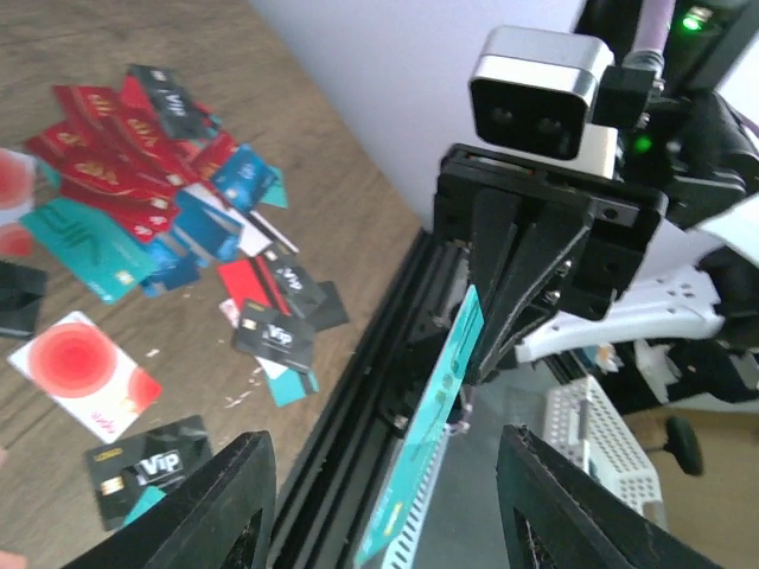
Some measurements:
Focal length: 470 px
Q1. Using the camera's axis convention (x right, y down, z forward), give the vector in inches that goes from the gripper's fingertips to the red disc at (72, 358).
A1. (-8.6, 0.6, 9.0)

